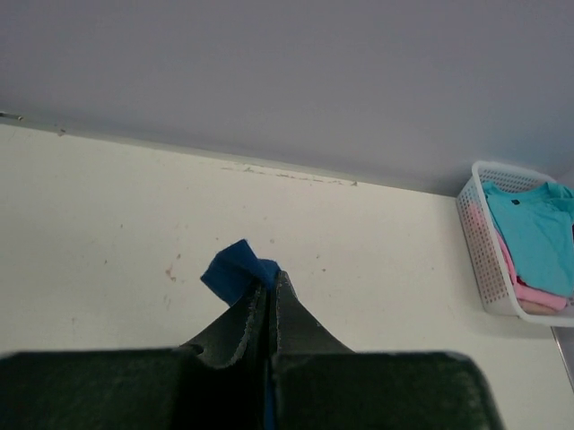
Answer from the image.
Question: Pixel x=131, y=263 is how far from the camera, in mm?
Answer: Roughly 541 mm

Question: I'd like to know the distance between pixel x=484, y=25 and pixel x=131, y=263. Report lengths in mm.
Answer: Roughly 620 mm

Question: How far apart are pixel x=288, y=74 and pixel x=93, y=256 in real space, point to point, in mm?
Answer: Roughly 408 mm

